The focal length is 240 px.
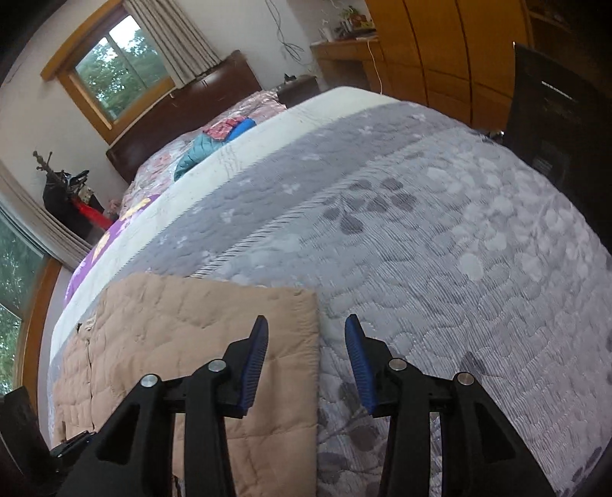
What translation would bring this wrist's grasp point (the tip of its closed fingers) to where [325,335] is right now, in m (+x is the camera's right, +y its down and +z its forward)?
(0.012, 0.017, 0.030)

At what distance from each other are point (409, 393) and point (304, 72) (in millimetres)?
2779

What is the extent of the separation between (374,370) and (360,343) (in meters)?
0.018

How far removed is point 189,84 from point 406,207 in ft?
8.338

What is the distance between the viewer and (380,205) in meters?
0.202

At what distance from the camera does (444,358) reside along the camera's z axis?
11.9 cm

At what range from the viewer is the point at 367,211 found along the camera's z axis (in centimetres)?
20.5

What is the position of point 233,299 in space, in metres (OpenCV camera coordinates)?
(-0.063, 0.034, 0.193)

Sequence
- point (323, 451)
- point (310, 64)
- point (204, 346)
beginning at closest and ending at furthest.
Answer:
point (323, 451) < point (204, 346) < point (310, 64)

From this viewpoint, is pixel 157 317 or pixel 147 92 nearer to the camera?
pixel 157 317

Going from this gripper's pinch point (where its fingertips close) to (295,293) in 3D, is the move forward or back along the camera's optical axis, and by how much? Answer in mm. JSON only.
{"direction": "forward", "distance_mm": 49}

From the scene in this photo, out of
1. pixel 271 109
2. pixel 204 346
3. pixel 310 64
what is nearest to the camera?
pixel 204 346

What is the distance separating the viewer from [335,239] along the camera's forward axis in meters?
0.202

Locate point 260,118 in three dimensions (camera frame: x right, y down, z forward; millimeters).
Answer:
(-305, -924, 1306)

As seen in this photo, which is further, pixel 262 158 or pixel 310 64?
pixel 310 64

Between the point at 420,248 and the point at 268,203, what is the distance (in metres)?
0.174

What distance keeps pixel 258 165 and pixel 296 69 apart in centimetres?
245.2

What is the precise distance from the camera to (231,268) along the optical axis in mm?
235

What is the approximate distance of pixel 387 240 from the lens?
18.2 cm

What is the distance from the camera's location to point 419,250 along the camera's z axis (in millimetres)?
166

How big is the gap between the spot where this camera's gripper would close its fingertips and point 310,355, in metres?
0.032

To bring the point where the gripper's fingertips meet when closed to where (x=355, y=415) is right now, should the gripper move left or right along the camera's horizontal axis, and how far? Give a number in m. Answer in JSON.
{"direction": "right", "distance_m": 0.029}

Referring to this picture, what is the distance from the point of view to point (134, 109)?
1570 millimetres

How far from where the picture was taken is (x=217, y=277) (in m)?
0.236

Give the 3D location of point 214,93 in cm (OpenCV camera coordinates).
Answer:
(-93.0, -167.6, 177.4)

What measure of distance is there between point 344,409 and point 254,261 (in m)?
0.157

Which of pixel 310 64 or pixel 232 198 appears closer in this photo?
pixel 232 198
